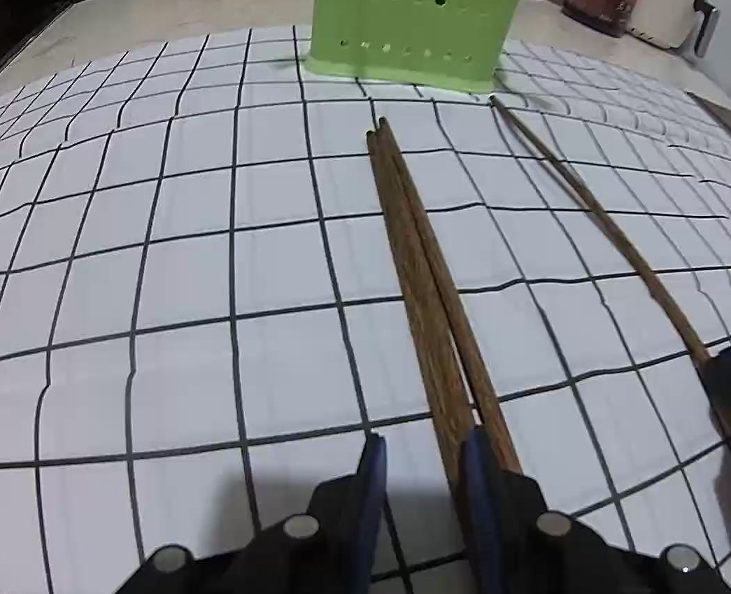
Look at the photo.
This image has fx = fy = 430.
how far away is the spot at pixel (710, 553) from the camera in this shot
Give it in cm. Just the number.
10.5
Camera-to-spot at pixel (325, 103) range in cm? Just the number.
24.5
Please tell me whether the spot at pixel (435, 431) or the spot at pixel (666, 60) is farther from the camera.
spot at pixel (666, 60)
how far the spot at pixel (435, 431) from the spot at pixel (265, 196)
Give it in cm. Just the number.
12.8
